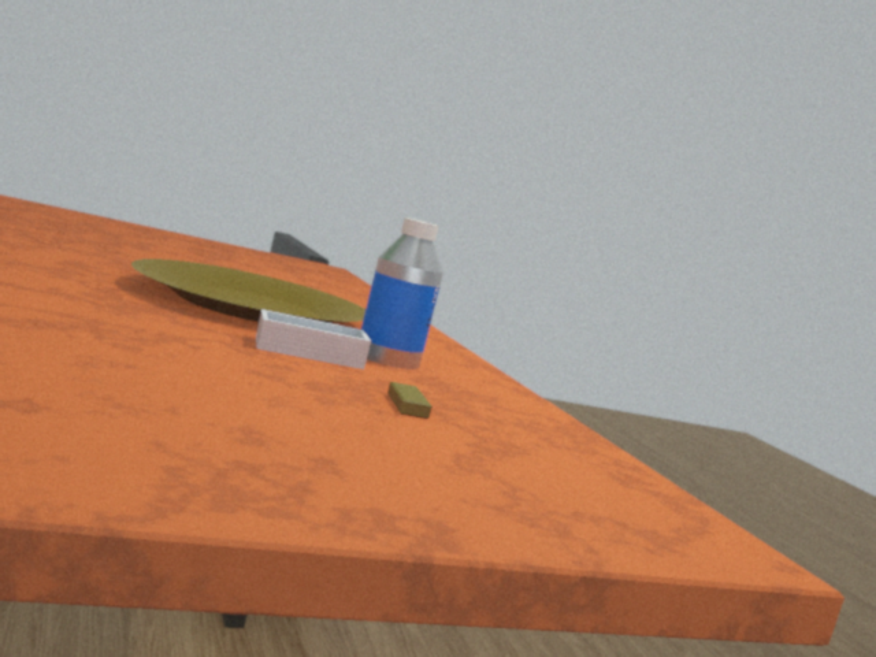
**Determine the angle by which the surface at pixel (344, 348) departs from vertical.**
0 degrees

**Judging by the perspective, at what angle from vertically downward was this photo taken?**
82 degrees

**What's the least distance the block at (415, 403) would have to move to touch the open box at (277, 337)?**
7.0 centimeters

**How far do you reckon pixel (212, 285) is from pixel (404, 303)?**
26.2 centimeters

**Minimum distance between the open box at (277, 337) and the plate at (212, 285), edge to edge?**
2.4 centimeters

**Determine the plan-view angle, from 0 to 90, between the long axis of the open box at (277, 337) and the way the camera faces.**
74 degrees

